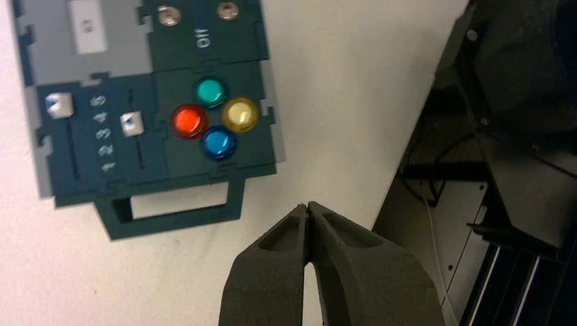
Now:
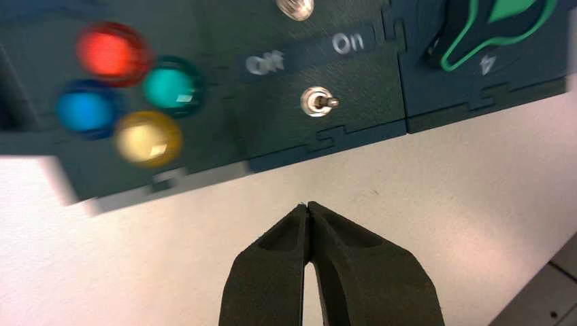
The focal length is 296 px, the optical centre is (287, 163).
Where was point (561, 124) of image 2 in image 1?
[311, 172]
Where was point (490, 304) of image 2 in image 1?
out of view
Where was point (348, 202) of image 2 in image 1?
[156, 251]
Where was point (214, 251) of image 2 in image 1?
[42, 310]
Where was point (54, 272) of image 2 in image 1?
out of view
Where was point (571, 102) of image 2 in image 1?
[313, 156]
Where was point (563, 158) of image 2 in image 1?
[324, 196]
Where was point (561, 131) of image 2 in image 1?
[313, 176]
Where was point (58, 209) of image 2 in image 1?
out of view
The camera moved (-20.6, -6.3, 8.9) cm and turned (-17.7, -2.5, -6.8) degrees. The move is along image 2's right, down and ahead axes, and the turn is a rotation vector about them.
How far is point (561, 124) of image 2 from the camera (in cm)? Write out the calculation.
Match in image 1: (311, 172)
Lens distortion: small
With the camera's turn undone = (311, 172) rotated by (17.7, 2.5, 6.8) degrees = (330, 82)
Disparity in x = 330 - 561 = -231 px
Pixels from centre = 330 - 287 = 43 px
Depth = (focal length * move right - pixels from centre * move ahead) / disparity = (296 * (-20.6) - 43 * 8.9) / (-231) = (-6097.6 - 382.7) / (-231) = -6480.3 / (-231) = 28.1 cm
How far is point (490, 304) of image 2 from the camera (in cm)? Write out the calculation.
Match in image 1: out of view, so can't triangulate
Estimated depth ~ 33.6 cm
